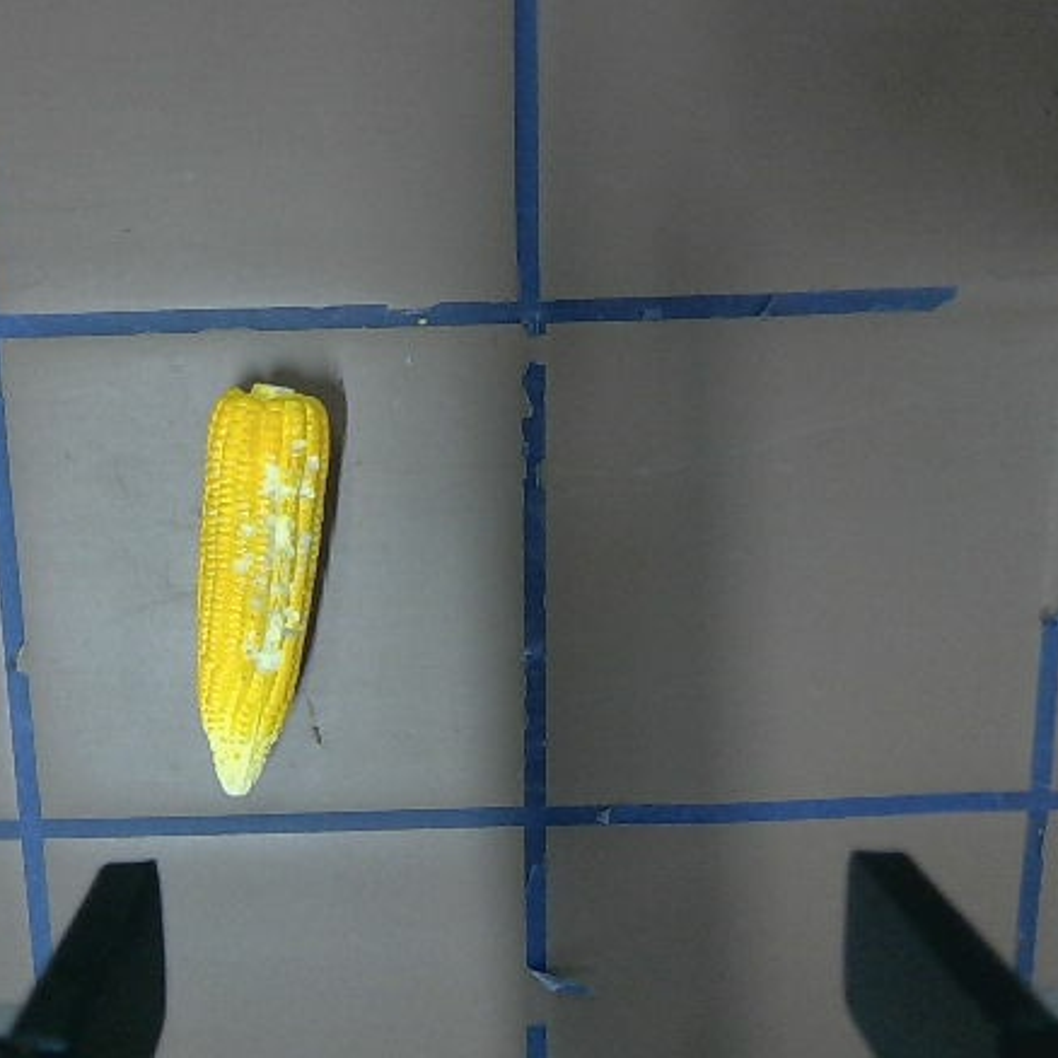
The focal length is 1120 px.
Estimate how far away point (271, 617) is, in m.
0.475
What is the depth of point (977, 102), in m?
0.474
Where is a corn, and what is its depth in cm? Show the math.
Location: (269, 436)
Endpoints: (240, 793), (273, 386)
Apparent size = √((273 − 240)² + (793 − 386)²) = 408 px
Physical size ≈ 18.3 cm
Depth = focal length × physical size ÷ apparent size = 1120 × 18.3 ÷ 408 = 50.2 cm
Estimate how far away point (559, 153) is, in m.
0.478
